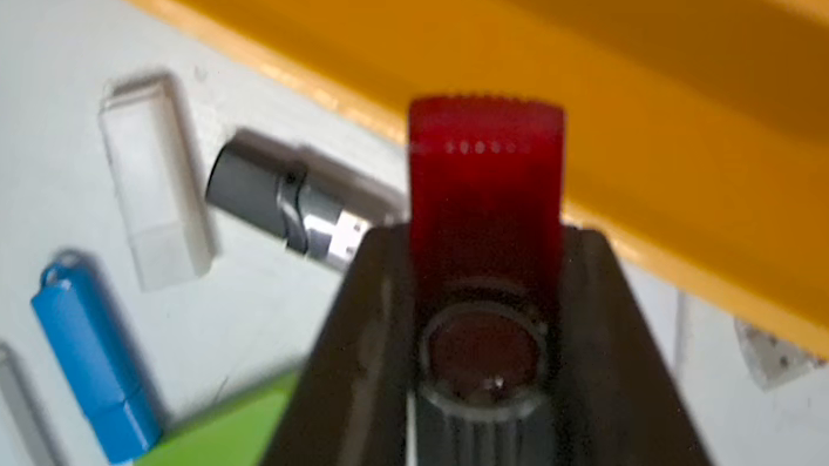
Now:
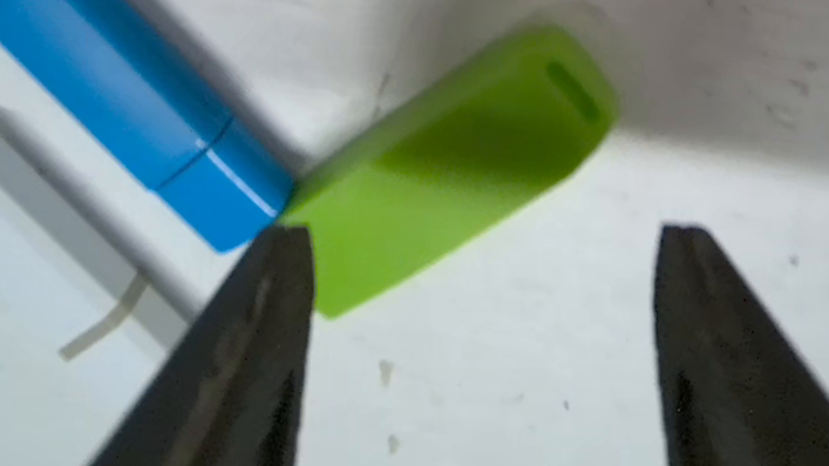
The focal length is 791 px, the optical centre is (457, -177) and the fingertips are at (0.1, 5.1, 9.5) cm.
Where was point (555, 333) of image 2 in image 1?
out of view
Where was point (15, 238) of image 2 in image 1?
[1, 432]
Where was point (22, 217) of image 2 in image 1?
[9, 420]
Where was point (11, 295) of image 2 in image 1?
out of view
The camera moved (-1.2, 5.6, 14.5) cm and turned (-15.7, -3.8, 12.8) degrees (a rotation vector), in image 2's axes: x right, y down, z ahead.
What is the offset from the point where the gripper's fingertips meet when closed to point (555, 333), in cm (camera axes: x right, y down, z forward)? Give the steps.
Same point in image 1: out of view, so can't triangulate
Depth by eye ≈ 12.8 cm
Right of the camera ≈ 1.6 cm
Down from the camera ≈ 7.7 cm
Offset = (right, down, depth) − fingertips = (1.6, 7.7, 12.8) − (0.1, 5.1, 9.5) = (1.5, 2.6, 3.3) cm
If I closed now, would that point be between the fingertips? no
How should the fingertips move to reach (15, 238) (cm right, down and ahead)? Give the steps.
Same point in image 1: (1, 432)
Lens distortion: small, but non-square pixels can throw off triangulation
Depth by eye ≈ 12.4 cm
Right of the camera ≈ -7.0 cm
Down from the camera ≈ 6.1 cm
Offset = (right, down, depth) − fingertips = (-7.0, 6.1, 12.4) − (0.1, 5.1, 9.5) = (-7.1, 1.0, 2.9) cm
If I closed now, would that point be between the fingertips? no
